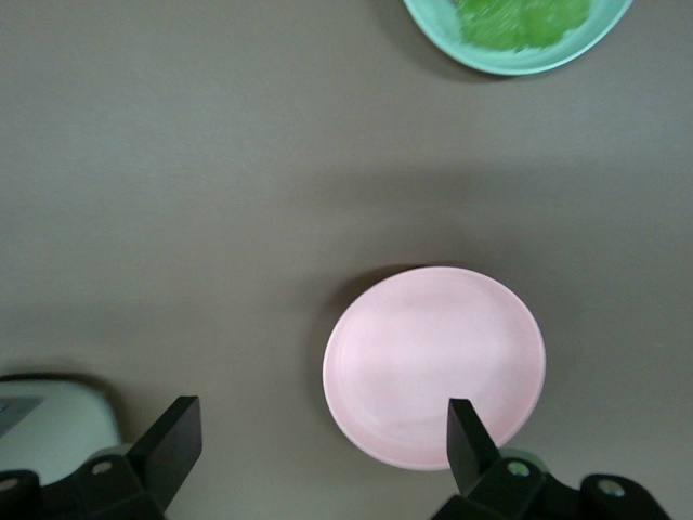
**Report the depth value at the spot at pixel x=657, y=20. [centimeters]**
34.8 centimeters

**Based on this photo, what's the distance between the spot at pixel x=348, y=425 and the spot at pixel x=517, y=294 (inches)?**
7.9 inches

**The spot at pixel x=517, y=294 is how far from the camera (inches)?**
15.7 inches

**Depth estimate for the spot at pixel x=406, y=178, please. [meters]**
0.363 meters

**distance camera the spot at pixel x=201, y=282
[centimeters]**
37.0 centimeters

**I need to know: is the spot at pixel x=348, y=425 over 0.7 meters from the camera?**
no

